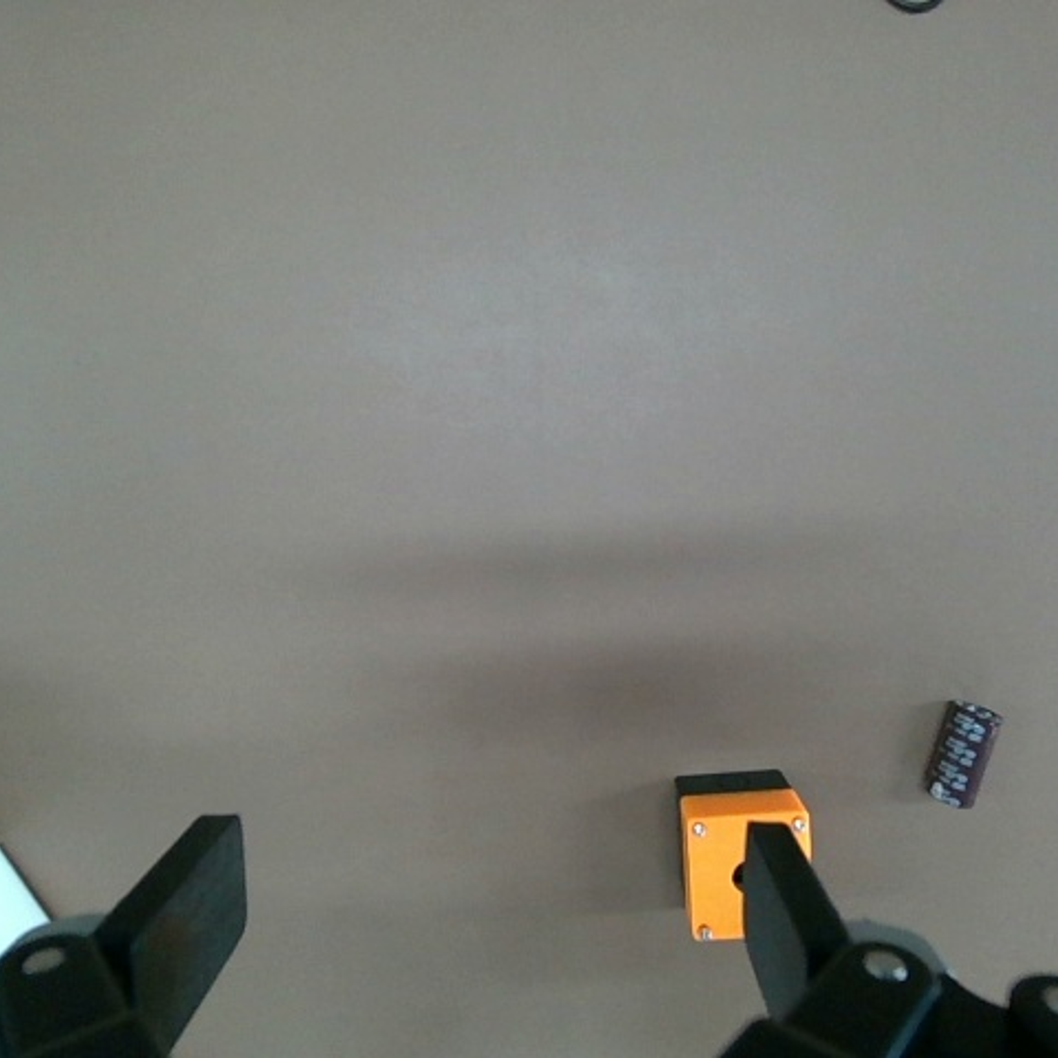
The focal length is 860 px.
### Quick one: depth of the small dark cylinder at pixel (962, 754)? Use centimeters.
52.7 cm

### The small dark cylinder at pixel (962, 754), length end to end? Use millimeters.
67 mm

